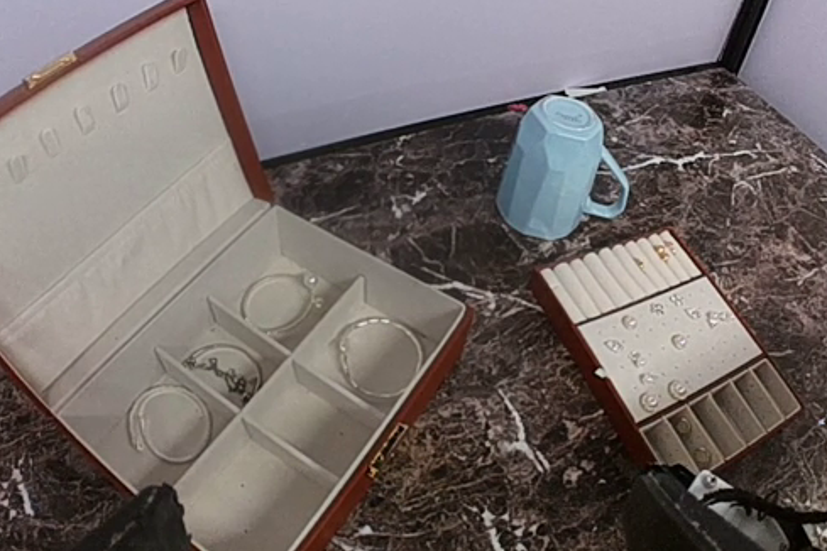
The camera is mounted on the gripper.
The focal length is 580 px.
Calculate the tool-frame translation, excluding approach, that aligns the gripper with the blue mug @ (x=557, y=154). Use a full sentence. The gripper should go 0.125 m to the right and 0.055 m down.
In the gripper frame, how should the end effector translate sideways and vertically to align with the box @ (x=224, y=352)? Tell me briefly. Shift 0.129 m to the left and 0.171 m down.
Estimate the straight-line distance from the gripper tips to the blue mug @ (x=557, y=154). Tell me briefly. About 0.395 m straight-line.
